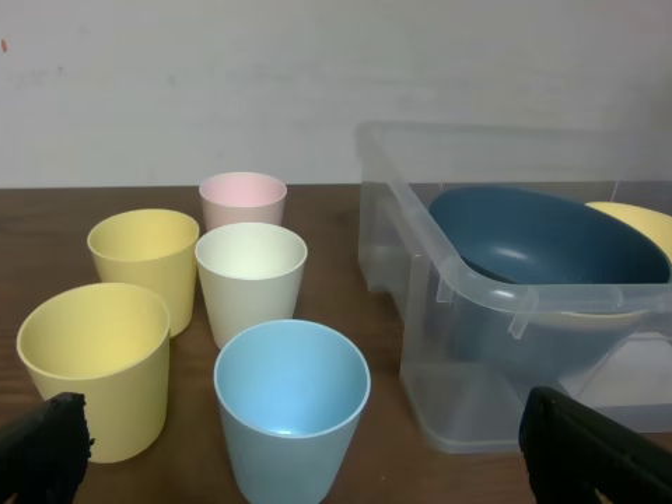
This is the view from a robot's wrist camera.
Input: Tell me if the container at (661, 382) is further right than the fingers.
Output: yes
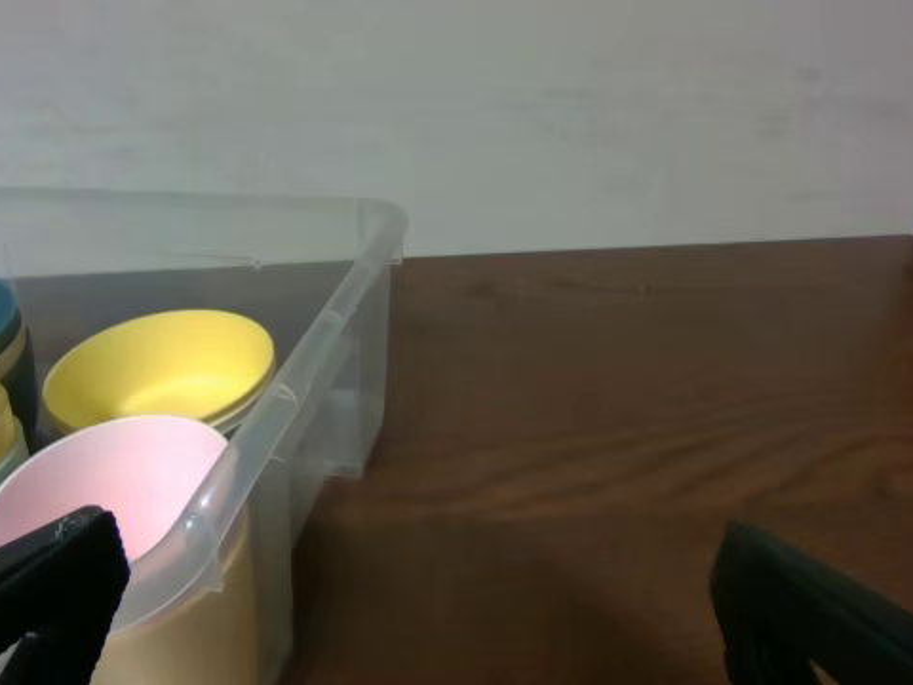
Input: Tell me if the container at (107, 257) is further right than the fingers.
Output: no
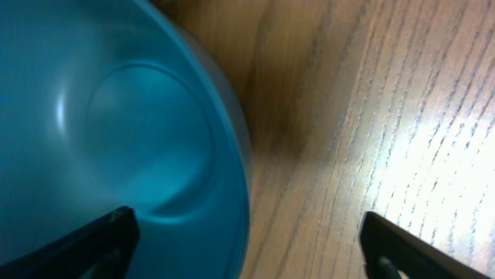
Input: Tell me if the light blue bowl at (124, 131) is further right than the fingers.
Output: no
